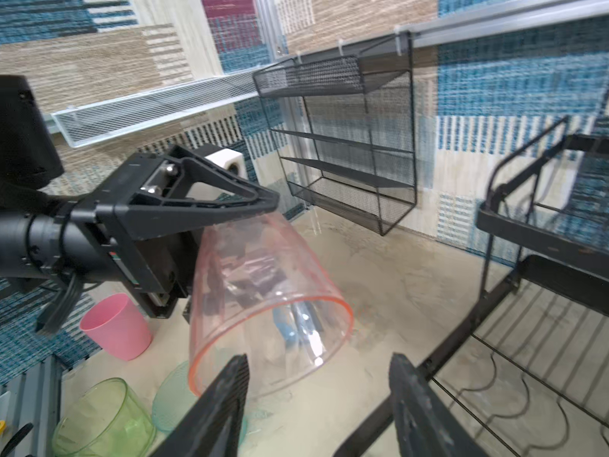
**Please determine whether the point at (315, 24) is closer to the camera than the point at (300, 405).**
no

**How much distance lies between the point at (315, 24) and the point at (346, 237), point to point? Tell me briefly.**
Roughly 46.5 cm in a straight line.

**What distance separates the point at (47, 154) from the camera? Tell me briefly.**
Close to 17.3 cm.

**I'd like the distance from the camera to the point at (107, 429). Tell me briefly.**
It's about 32.2 cm away.

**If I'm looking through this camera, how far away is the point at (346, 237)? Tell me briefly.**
Estimated at 66.5 cm.

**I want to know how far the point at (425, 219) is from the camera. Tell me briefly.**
About 59.4 cm.

